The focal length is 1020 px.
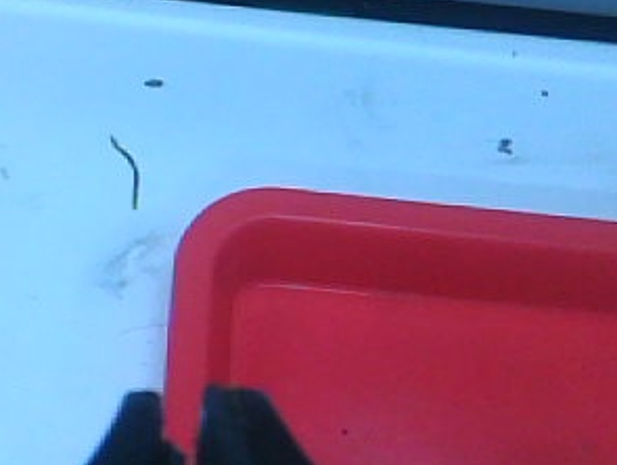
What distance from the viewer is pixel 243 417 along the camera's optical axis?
0.111 m

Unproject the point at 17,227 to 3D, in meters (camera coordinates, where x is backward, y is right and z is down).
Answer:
(-0.377, -0.109, -0.002)

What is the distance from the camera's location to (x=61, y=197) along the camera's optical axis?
1.270 ft

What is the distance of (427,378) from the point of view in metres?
0.377

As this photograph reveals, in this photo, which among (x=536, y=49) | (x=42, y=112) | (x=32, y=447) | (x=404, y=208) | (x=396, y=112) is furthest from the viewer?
(x=536, y=49)

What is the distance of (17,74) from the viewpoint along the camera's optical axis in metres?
0.411

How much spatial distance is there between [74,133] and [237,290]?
95 millimetres

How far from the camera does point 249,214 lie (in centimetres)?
36.1

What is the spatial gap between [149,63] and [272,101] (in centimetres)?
5.4

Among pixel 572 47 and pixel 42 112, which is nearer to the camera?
pixel 42 112

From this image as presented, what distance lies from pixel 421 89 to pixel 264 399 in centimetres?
34.2

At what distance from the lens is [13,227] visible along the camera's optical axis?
1.237 ft

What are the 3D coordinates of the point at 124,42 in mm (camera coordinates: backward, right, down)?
(-429, -78, -80)

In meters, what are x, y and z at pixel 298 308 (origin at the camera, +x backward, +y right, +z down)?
(-0.381, -0.004, 0.028)

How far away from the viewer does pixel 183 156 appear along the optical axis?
0.407 m

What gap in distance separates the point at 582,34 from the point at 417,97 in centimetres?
9.1

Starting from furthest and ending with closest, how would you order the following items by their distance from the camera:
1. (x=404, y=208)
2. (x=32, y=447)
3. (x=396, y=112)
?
(x=396, y=112) → (x=404, y=208) → (x=32, y=447)

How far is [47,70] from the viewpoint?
41.5 cm

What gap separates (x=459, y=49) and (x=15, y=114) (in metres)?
0.195

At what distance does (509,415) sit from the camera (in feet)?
1.233

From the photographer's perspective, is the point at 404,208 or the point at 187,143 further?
the point at 187,143
